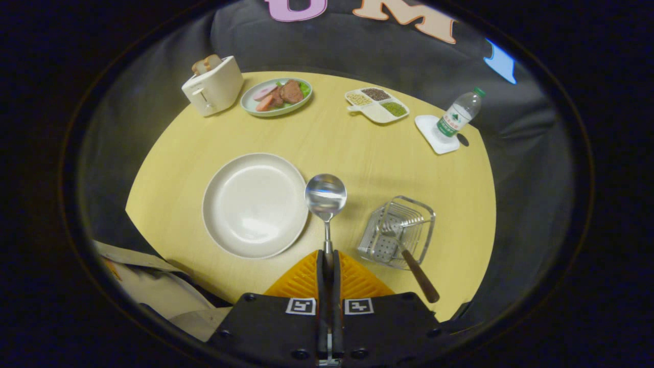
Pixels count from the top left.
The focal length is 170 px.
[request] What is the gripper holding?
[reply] A shiny metal spoon or ladle
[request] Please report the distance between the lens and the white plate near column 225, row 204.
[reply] about 29.6 cm
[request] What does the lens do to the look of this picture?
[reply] It gives a wide fisheye view, with curved edges and a black border around the scene.
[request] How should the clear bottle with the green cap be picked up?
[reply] Grip it gently around the middle and keep it upright so it isn't crushed or tipped over.
